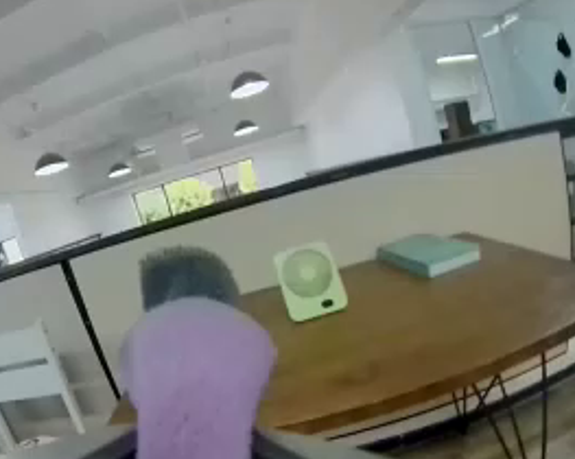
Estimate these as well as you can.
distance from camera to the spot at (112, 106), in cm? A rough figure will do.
482
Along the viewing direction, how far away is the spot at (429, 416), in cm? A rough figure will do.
112
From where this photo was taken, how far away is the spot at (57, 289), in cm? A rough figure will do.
89
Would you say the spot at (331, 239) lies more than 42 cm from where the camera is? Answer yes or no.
yes
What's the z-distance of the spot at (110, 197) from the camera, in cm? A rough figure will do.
549
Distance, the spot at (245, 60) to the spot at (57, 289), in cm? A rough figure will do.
525
